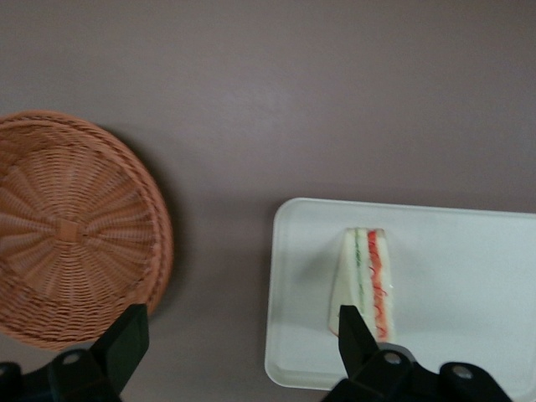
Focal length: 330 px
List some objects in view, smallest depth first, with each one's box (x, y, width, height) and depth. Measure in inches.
1. sandwich: [328, 228, 66, 114]; 14.7 in
2. brown wicker basket: [0, 111, 173, 239]; 16.5 in
3. white tray: [265, 198, 271, 203]; 16.7 in

